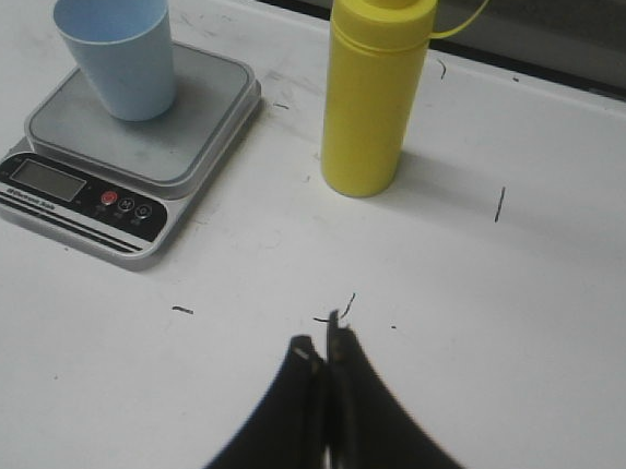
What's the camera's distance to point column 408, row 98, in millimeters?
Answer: Around 364 millimeters.
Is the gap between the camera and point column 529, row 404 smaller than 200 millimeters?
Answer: no
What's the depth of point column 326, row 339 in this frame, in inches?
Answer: About 14.9 inches from the camera.
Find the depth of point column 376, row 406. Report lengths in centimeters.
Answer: 8.3 centimeters.
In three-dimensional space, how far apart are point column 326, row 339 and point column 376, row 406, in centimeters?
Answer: I'd say 29.8 centimeters.
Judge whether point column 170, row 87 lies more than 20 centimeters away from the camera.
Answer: yes
